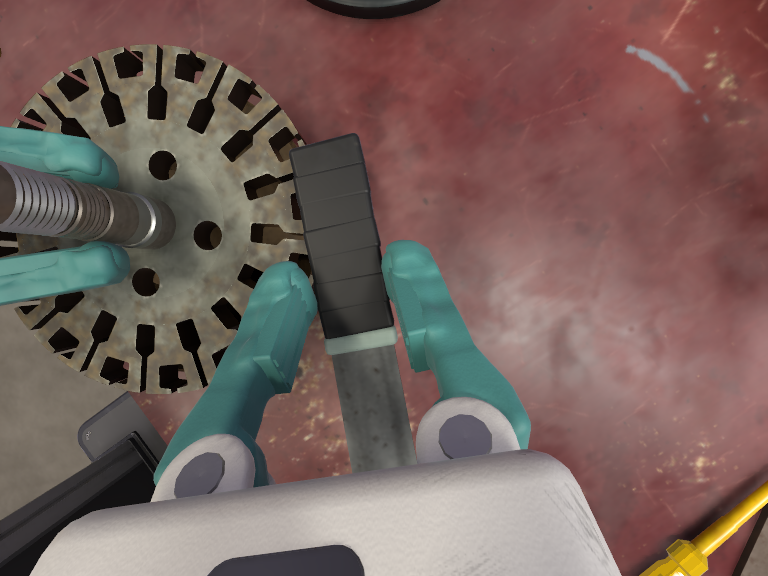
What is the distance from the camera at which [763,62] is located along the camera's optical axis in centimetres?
19.8

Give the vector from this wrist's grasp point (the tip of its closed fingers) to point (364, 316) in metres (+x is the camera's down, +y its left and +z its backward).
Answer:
(0.013, -0.006, 0.000)

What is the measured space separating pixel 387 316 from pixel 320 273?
2.8 centimetres

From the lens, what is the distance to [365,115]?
21.2 cm

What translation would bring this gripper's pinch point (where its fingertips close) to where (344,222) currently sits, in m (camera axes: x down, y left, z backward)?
(-0.020, 0.001, 0.001)

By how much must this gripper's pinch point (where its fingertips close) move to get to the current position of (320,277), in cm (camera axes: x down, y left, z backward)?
(-0.1, 1.0, 0.0)

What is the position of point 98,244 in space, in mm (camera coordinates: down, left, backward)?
(-16, 105, -128)

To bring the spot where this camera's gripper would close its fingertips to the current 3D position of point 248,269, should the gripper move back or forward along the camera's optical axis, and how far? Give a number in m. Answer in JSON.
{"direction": "forward", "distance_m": 0.046}

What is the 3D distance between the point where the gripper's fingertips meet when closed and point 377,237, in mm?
18

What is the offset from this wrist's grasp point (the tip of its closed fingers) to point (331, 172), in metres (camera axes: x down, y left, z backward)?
(-0.037, 0.006, 0.002)

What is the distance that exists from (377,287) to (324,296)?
0.062ft

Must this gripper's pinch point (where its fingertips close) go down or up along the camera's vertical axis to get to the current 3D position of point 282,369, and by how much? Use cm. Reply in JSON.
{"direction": "down", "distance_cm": 2.5}

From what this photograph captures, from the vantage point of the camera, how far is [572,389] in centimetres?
21.4

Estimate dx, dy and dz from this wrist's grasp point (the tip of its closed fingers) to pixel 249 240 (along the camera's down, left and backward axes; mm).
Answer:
(-19, 49, -37)

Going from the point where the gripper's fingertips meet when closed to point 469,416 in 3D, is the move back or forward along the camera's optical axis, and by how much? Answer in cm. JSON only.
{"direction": "back", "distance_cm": 5.7}

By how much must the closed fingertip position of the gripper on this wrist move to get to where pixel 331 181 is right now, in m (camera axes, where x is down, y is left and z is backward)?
(-0.034, 0.006, 0.002)

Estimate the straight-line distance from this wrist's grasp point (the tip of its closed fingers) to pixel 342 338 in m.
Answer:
0.021

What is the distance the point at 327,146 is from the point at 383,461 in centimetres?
11.3

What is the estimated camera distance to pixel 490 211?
0.211m

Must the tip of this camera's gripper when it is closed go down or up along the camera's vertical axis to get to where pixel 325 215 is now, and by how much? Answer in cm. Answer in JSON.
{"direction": "up", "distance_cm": 2.2}
